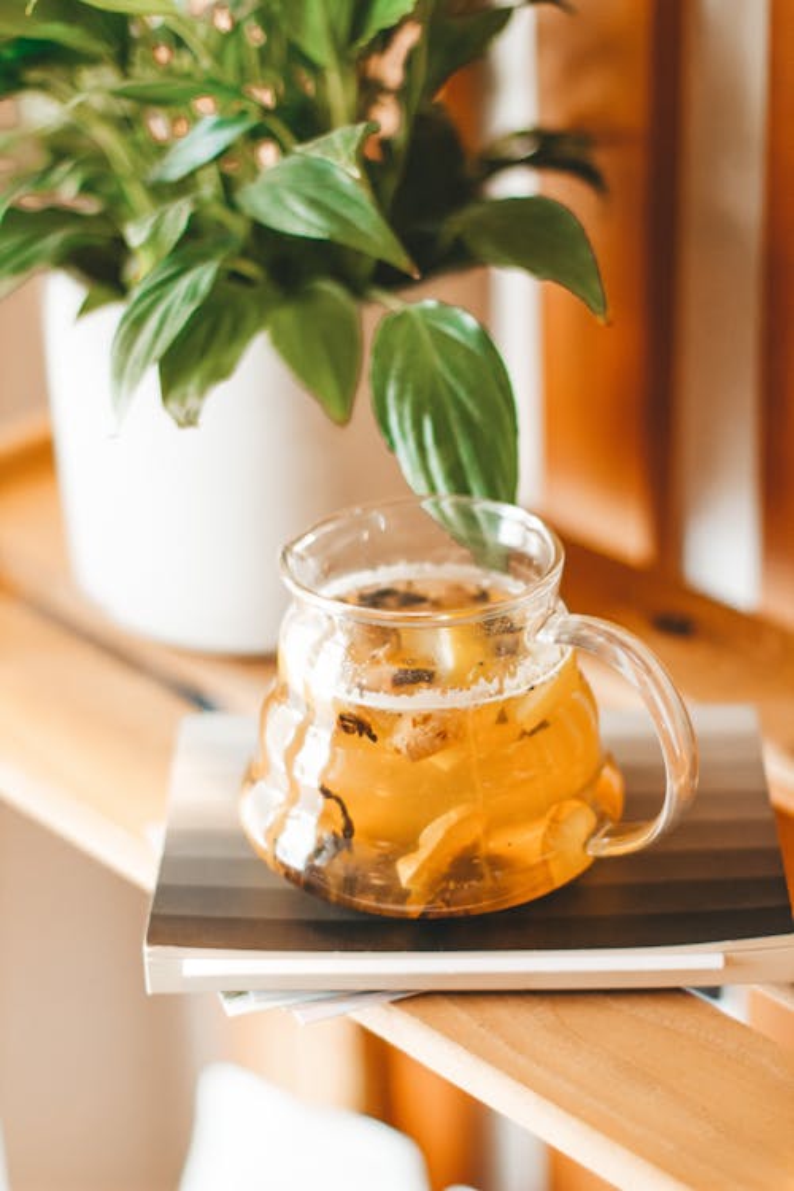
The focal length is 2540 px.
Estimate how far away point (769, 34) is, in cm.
87.2
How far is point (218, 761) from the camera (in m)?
0.817
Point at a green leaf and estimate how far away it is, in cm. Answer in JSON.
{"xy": [445, 402], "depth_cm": 77.5}
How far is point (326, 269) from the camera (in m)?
0.868
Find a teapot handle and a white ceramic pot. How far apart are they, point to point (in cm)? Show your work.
Teapot handle: at (659, 712), depth ≈ 71.2 cm
White ceramic pot: at (197, 485), depth ≈ 89.2 cm
Offset across the image ≈ 16.1 cm
Depth offset = 89.2 - 71.2 = 18.0 cm
Total distance = √(offset across the image² + depth offset²) = √(16.1² + 18.0²) = 24.1 cm
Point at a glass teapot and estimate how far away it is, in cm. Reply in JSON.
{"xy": [445, 716], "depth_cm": 70.8}
